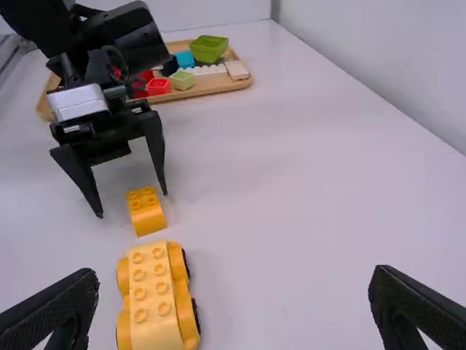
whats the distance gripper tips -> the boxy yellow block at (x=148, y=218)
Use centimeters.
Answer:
roughly 21.6 centimeters
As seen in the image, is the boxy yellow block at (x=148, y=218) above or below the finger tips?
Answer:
above
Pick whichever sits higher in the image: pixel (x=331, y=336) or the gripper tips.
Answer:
the gripper tips
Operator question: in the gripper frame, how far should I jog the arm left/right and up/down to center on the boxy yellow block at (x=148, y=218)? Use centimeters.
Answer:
left by 8.9 centimeters, down by 9.2 centimeters
